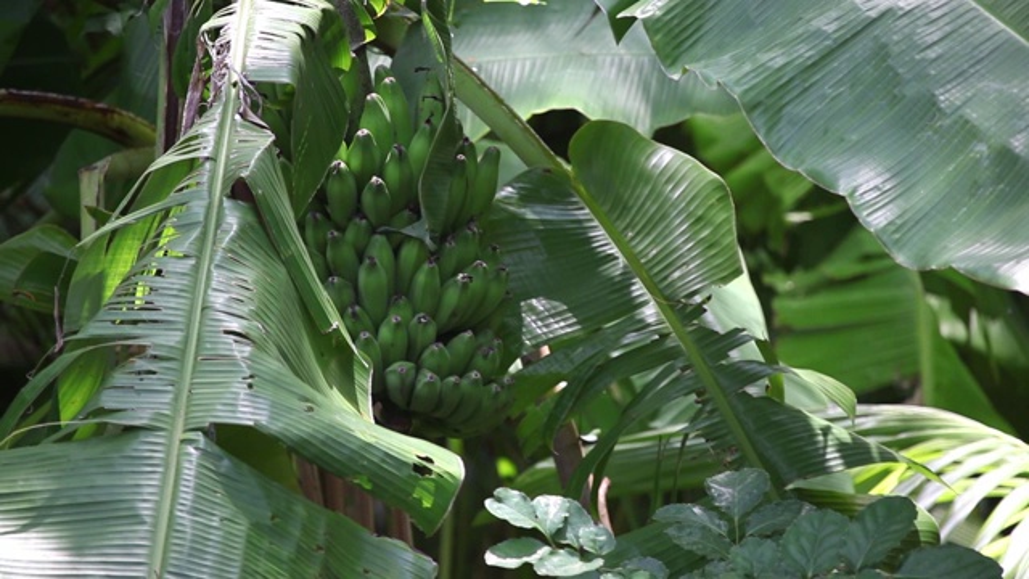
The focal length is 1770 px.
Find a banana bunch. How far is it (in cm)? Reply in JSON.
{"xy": [409, 275], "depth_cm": 287.2}
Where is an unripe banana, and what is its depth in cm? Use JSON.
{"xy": [457, 193], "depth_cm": 288.8}
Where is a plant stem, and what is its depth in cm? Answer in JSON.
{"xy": [502, 119], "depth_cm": 314.1}
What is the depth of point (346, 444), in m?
2.323
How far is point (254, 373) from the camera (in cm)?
233.6
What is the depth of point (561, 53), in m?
3.941
